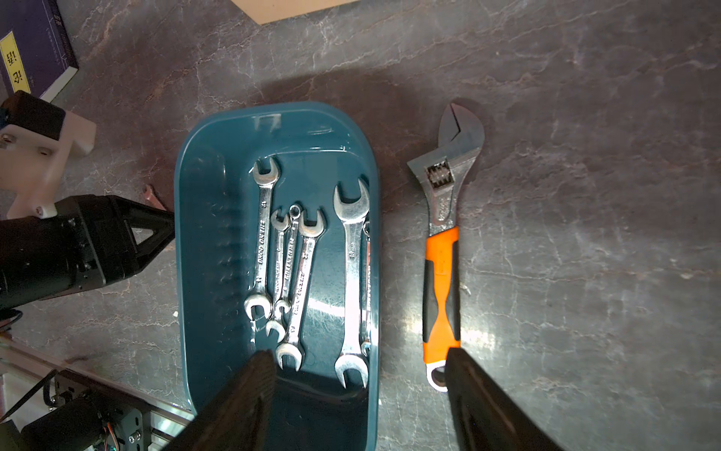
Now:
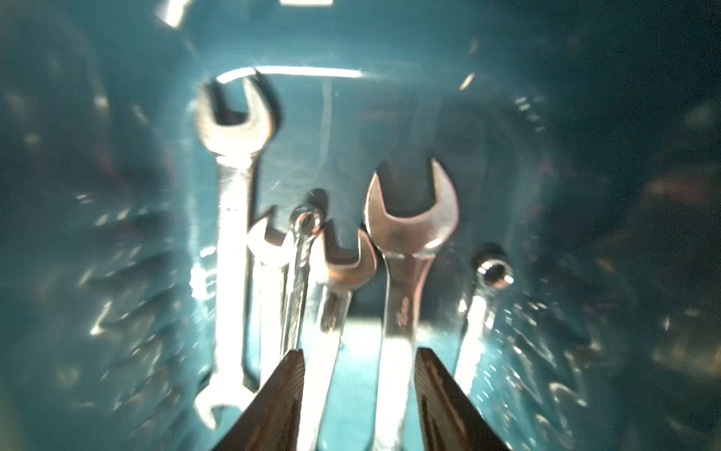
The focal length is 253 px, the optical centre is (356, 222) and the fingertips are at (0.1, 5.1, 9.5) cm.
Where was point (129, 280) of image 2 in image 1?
[225, 235]
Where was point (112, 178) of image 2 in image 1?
[224, 195]
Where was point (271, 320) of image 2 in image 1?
[279, 255]
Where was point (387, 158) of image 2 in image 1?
[339, 180]
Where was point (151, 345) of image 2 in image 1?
[229, 266]
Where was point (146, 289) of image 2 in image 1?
[230, 242]
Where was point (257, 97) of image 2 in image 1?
[273, 163]
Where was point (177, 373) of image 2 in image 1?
[239, 285]
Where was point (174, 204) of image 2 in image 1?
[243, 207]
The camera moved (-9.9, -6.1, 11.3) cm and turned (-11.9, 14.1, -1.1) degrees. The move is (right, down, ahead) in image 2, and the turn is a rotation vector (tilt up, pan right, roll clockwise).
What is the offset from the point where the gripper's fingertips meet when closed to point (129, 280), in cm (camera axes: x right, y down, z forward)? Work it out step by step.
Same point in image 1: (225, 235)
Lens distortion: small
Without the rotation = (225, 235) rotated by (11.9, -14.1, 1.1) degrees = (130, 176)
Disparity in y = 176 - 280 = -104 px
Pixels from centre = 176 - 222 = -46 px
Depth = (focal length * move down - pixels from centre * move ahead) / disparity = (253 * (-6.1) - (-46) * 11.3) / (-104) = (-1543.3 - (-519.8)) / (-104) = -1023.5 / (-104) = 9.8 cm
Right of the camera = (x - centre x) * depth / focal length = (129 - 356) * 9.8 / 253 = -8.8 cm
Down from the camera = (y - centre y) * depth / focal length = (280 - 222) * 9.8 / 253 = 2.2 cm
Offset = (right, down, depth) - fingertips = (-8.8, 2.2, 9.8) - (0.1, 5.1, 9.5) = (-8.9, -2.9, 0.3) cm
Between the fingers? no
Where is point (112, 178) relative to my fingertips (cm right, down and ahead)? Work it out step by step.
Same point in image 1: (224, 195)
Lens distortion: small
Without the rotation = (224, 195) rotated by (11.9, -14.1, 1.1) degrees = (122, 125)
Disparity in y = 125 - 178 = -53 px
Pixels from centre = 125 - 222 = -97 px
Depth = (focal length * move down - pixels from centre * move ahead) / disparity = (253 * (-6.1) - (-97) * 11.3) / (-53) = (-1543.3 - (-1096.1)) / (-53) = -447.2 / (-53) = 8.4 cm
Right of the camera = (x - centre x) * depth / focal length = (112 - 356) * 8.4 / 253 = -8.1 cm
Down from the camera = (y - centre y) * depth / focal length = (178 - 222) * 8.4 / 253 = -1.5 cm
Offset = (right, down, depth) - fingertips = (-8.1, -1.5, 8.4) - (0.1, 5.1, 9.5) = (-8.2, -6.6, -1.1) cm
Between the fingers? no
